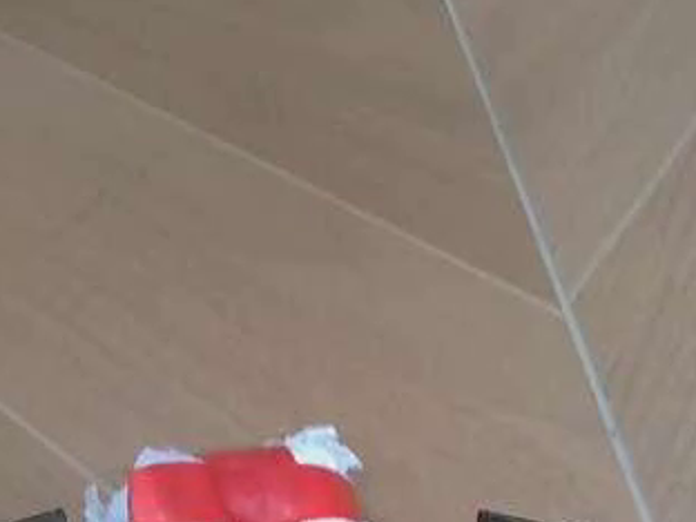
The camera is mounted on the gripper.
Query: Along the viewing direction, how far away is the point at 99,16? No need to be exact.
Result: Approximately 0.43 metres.
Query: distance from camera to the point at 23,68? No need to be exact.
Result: Approximately 0.41 metres.
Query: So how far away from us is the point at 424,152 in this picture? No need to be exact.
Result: Approximately 0.36 metres.
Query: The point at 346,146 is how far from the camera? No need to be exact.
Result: Approximately 0.37 metres.
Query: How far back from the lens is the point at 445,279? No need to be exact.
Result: Approximately 0.33 metres.
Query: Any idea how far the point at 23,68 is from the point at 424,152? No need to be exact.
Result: Approximately 0.20 metres.
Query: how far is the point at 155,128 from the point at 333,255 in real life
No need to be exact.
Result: Approximately 0.11 metres.
